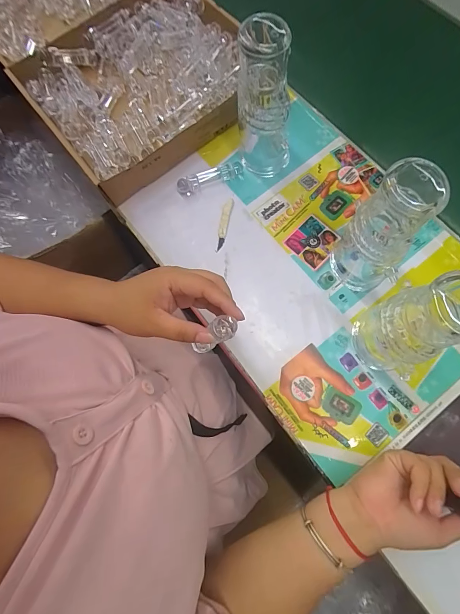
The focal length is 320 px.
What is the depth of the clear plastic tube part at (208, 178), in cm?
46.8
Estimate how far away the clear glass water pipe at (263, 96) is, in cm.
39.6
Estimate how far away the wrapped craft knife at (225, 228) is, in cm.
45.4
